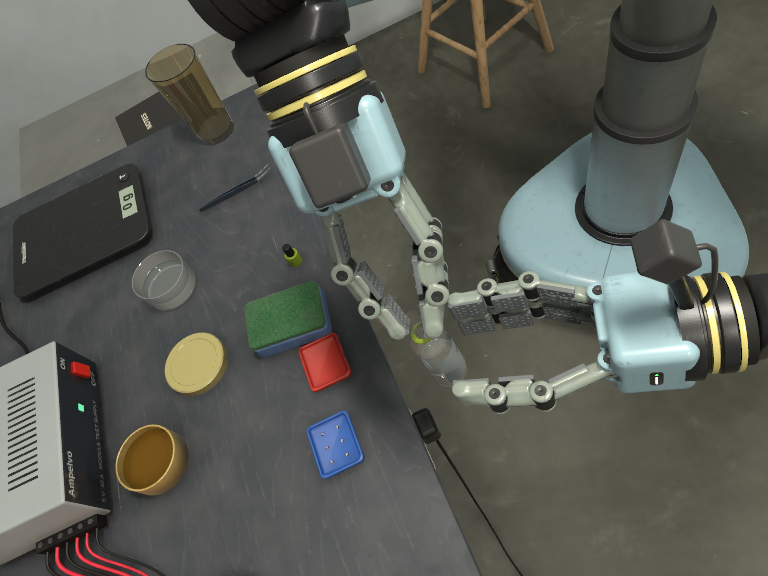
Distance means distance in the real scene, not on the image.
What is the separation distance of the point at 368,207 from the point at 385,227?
0.101 metres

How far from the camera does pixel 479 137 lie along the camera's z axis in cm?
174.5

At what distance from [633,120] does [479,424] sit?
0.748m

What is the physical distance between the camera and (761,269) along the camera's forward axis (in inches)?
52.50

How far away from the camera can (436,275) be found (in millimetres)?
341

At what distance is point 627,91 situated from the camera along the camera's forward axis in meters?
0.869

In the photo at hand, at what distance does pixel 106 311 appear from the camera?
30.19 inches

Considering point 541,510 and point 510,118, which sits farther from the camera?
point 510,118

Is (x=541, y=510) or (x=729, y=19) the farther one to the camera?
(x=729, y=19)

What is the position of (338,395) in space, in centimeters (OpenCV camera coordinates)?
(-5.1, 12.1, 62.4)

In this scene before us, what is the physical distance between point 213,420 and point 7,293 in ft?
1.428

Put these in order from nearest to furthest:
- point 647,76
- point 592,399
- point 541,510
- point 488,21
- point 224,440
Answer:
point 224,440, point 647,76, point 541,510, point 592,399, point 488,21

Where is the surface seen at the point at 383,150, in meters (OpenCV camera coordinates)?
(0.000, -0.076, 0.305)

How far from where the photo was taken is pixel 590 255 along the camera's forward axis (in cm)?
117.3

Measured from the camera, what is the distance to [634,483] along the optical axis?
118.0cm

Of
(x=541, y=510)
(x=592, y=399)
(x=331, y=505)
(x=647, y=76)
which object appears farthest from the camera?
(x=592, y=399)

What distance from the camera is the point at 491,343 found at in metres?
1.407

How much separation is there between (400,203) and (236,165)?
58.8 cm

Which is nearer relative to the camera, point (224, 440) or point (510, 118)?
point (224, 440)

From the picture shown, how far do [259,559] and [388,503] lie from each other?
14.3 cm

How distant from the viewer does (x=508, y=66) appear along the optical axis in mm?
1864

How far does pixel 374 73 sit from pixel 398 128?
30.6 centimetres

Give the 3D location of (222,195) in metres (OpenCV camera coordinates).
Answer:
(-0.237, -0.135, 0.811)
